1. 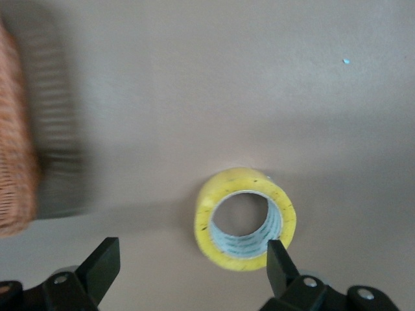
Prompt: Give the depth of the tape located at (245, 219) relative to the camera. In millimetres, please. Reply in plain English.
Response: From the lens, the tape located at (245, 219) is about 323 mm away.

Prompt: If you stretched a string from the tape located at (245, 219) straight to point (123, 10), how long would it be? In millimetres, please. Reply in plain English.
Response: The actual distance between the tape located at (245, 219) and point (123, 10) is close to 282 mm.

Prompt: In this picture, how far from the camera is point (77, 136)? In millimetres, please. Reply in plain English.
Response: The camera is separated from point (77, 136) by 291 mm.

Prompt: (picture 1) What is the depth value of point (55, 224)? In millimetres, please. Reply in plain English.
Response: Point (55, 224) lies at roughly 311 mm from the camera.

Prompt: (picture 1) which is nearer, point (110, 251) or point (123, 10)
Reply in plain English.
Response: Out of point (110, 251) and point (123, 10), closest to the camera is point (110, 251).

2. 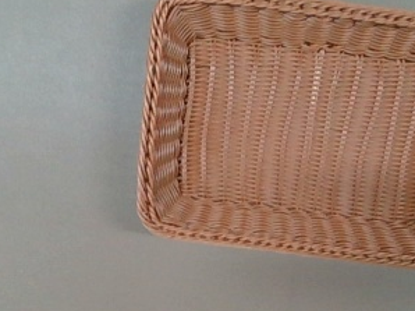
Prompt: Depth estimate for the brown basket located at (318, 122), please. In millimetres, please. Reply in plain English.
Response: The distance between the lens and the brown basket located at (318, 122) is 599 mm.

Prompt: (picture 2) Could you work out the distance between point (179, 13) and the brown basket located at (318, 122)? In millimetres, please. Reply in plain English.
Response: The actual distance between point (179, 13) and the brown basket located at (318, 122) is close to 187 mm.

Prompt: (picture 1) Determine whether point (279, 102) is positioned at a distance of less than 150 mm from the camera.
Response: No

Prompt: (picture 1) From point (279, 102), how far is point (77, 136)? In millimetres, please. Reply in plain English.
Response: The vector from point (279, 102) to point (77, 136) has a length of 241 mm.

